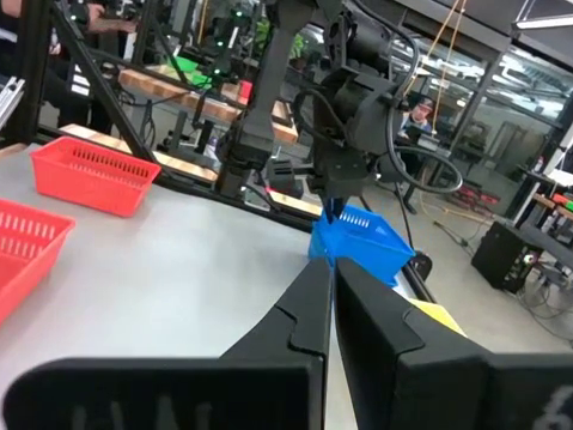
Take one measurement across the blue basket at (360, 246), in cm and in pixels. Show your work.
True size ~ 16.0 cm
Edges: (313, 225), (409, 259)
Size in pixels = sqrt((409 - 313)**2 + (259 - 225)**2) = 102 px
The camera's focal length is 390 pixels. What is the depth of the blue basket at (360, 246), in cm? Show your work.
Depth = focal length * true size / size in pixels = 390 * 16.0 / 102 = 61.2 cm
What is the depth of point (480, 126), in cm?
450.8
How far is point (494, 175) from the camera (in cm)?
466.6
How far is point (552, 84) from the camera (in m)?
4.340
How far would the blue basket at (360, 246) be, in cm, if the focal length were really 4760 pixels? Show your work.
Depth = focal length * true size / size in pixels = 4760 * 16.0 / 102 = 746.7 cm
